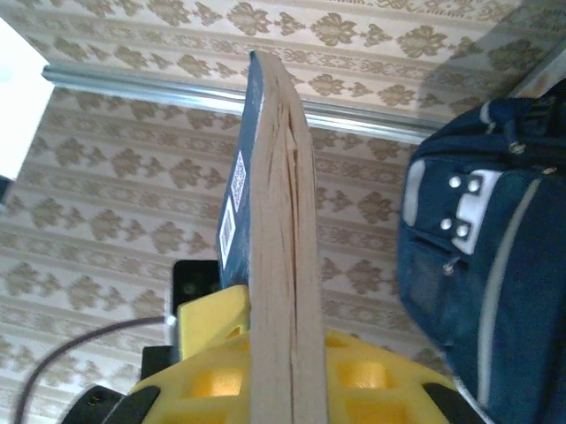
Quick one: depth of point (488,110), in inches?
17.0 in
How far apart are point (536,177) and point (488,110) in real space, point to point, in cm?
15.6 cm
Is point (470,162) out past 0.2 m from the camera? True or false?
true
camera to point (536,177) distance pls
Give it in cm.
31.2 cm
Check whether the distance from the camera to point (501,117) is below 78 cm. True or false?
true
